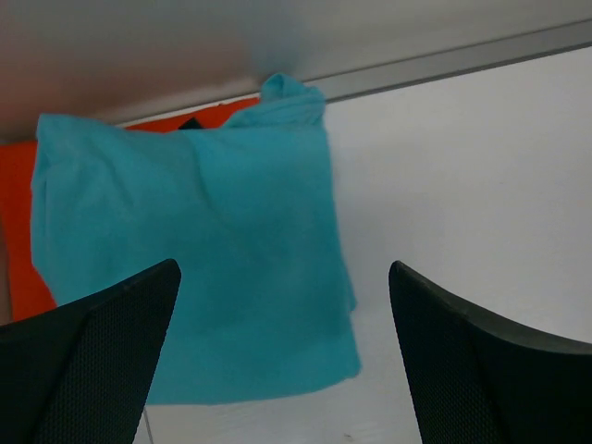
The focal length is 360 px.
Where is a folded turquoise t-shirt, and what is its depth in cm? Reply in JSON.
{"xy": [194, 268], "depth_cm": 25.0}
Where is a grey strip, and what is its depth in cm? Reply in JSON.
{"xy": [462, 60], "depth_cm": 32.7}
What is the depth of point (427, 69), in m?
0.325
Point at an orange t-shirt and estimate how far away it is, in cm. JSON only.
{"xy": [18, 231], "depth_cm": 27.8}
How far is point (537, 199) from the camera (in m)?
0.328
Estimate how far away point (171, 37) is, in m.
0.222
